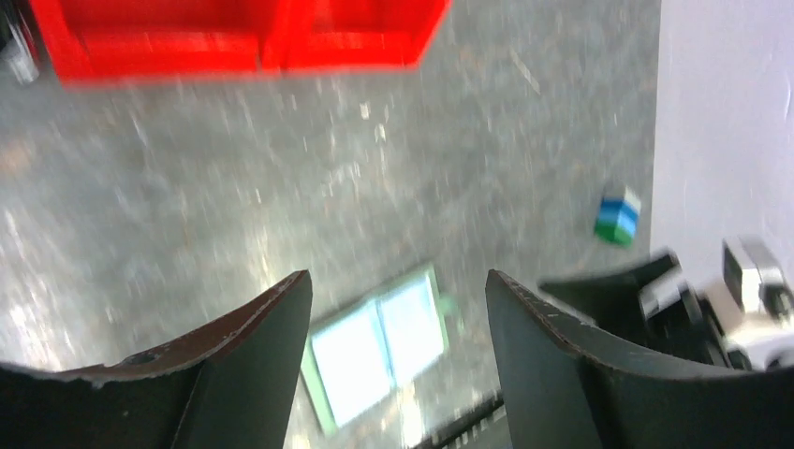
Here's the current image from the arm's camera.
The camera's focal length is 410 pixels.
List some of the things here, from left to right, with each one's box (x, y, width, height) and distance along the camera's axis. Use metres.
- red plastic bin: [30, 0, 260, 81], 0.196 m
- red plastic bin: [286, 0, 165, 69], 0.272 m
- blue and green block: [595, 184, 46, 62], 0.597 m

